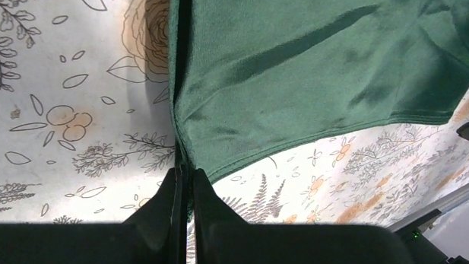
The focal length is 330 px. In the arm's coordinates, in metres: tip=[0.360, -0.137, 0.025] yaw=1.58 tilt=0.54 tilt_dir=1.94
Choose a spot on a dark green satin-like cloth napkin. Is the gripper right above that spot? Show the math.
Dark green satin-like cloth napkin: pixel (334, 37)
Where the gripper would land: (180, 159)
Offset right in the picture ≈ 0.083 m
Offset up in the picture ≈ 0.044 m
Picture right, in the arm's axes = (cos(yaw), sin(yaw)) = (cos(1.58), sin(1.58)) = (-0.009, 1.000)
Picture up, in the arm's axes = (-sin(yaw), cos(yaw)) = (-1.000, -0.009)
Move = offset right * picture right + offset up * picture up = 0.083 * (-0.009, 1.000) + 0.044 * (-1.000, -0.009) = (-0.045, 0.083) m
Target = tip + move = (0.360, -0.137) + (-0.045, 0.083) = (0.315, -0.054) m
Distance to move = sqrt((-0.045)^2 + 0.083^2) = 0.094 m
Lined up (within 0.02 m)? 0.094 >= 0.02, so no
